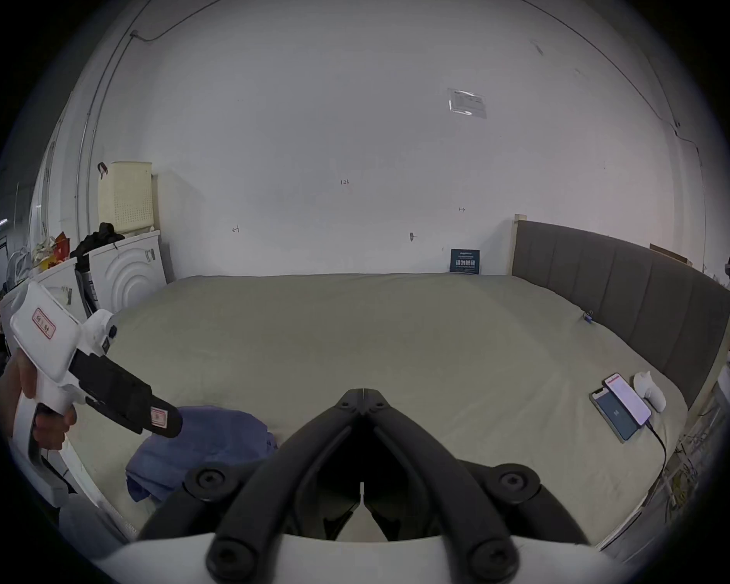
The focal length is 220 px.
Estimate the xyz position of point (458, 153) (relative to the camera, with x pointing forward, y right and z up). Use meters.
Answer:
(0.943, 0.492, 0.730)

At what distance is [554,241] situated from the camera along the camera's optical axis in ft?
2.28

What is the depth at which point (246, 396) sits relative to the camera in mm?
329

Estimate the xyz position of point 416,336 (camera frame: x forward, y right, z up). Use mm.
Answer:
(531, 129, -110)

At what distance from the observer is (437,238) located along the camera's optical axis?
110.5 centimetres

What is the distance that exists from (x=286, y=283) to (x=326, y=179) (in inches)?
21.94

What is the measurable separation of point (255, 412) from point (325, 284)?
68.8cm

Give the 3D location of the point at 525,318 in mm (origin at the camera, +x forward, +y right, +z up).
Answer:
(559, 497, -82)

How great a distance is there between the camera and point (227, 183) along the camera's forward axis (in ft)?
3.28

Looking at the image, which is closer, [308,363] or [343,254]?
[308,363]

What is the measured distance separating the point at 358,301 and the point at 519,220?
0.98 metres

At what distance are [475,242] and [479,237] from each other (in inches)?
1.47

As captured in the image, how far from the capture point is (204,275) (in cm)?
118.5

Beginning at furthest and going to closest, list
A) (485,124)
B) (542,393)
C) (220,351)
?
(485,124) > (220,351) > (542,393)

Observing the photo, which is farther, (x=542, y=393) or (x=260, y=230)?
(x=260, y=230)

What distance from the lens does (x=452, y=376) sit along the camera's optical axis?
38.4cm

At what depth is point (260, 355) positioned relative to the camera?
44.8cm

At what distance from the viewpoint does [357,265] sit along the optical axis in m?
1.16

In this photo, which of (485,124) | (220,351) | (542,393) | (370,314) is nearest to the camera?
(542,393)

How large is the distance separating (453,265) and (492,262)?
254 mm

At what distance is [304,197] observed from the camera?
104.1 cm

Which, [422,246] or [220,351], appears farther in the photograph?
[422,246]

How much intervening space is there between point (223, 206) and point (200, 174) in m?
0.29
